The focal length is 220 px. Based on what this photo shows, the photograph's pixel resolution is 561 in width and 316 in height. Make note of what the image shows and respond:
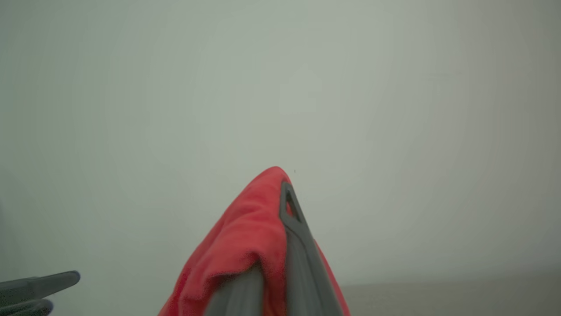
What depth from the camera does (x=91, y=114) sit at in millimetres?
655

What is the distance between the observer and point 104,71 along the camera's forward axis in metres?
0.64

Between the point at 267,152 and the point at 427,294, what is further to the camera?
the point at 267,152

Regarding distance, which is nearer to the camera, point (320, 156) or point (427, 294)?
point (427, 294)

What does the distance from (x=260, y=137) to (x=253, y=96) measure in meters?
0.12

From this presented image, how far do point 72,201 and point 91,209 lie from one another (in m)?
0.07

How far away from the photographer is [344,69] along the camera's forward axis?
1.931 feet

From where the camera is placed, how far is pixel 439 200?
0.57 m

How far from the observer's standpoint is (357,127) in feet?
1.94

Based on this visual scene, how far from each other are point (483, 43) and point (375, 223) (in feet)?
1.81

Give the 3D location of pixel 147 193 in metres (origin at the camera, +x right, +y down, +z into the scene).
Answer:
(-0.417, 0.110, 0.649)

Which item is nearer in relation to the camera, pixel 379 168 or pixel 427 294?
pixel 427 294

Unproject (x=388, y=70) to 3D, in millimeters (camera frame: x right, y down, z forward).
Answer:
(282, -230, 578)

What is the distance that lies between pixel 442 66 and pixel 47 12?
1.18m

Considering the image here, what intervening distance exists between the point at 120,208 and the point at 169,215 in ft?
0.55

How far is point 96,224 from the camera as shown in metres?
0.67

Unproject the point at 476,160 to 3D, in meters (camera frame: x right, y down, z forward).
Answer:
(0.525, 0.005, 0.562)

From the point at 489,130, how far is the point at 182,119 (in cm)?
84.5

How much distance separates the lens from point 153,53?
0.63 metres

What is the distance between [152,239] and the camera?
0.65m

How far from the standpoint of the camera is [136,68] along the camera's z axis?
63.6cm
